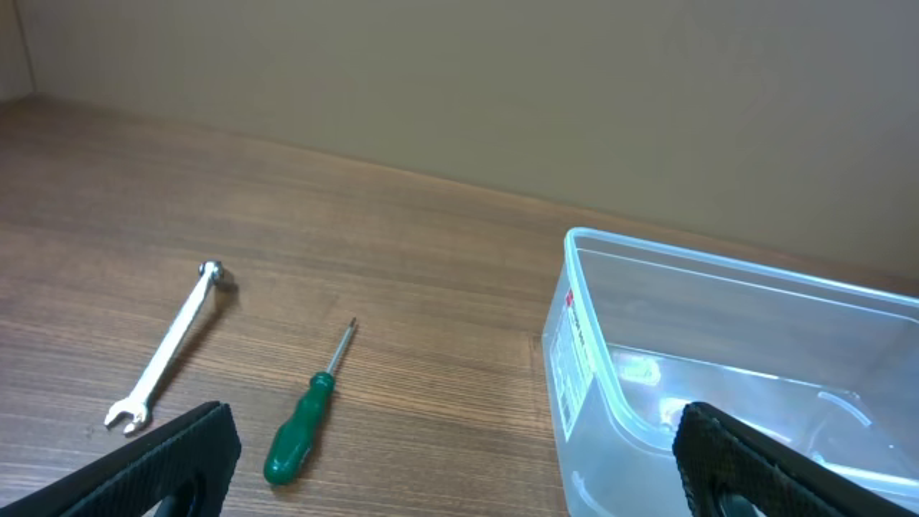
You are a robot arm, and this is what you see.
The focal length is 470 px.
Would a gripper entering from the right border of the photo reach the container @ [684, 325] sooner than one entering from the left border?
yes
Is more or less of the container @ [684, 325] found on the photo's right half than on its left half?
more
